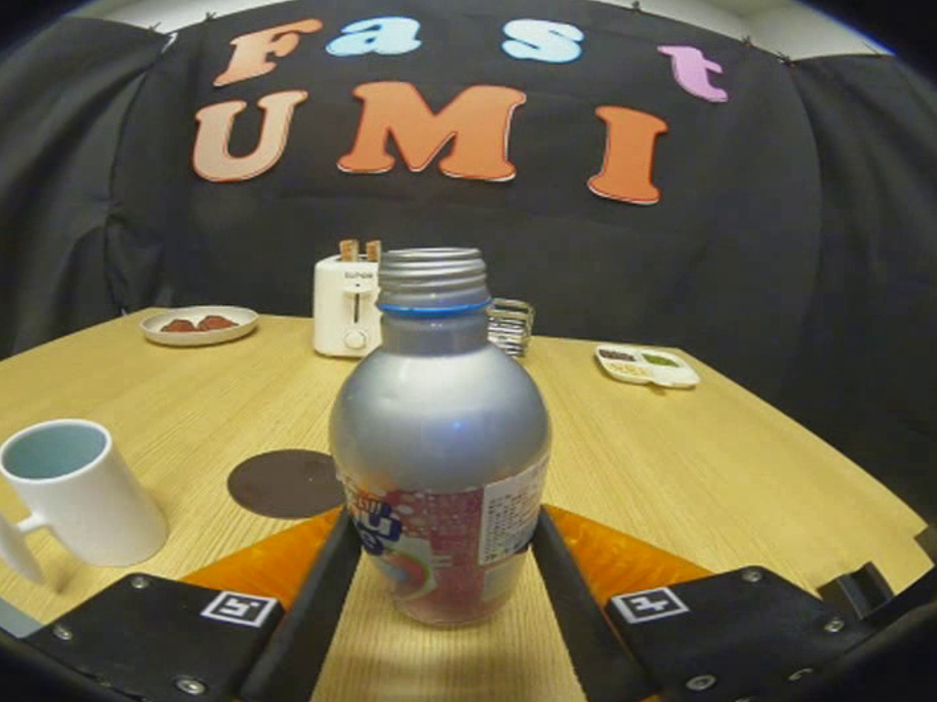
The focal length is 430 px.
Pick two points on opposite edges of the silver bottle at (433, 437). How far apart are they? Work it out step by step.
Actual span ≈ 6.1 cm
Edge pixels: (331, 437), (549, 437)
Span in the image = 549 − 331 = 218 px
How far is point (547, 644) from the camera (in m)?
0.16
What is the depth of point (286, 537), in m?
0.12
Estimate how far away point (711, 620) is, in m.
0.05
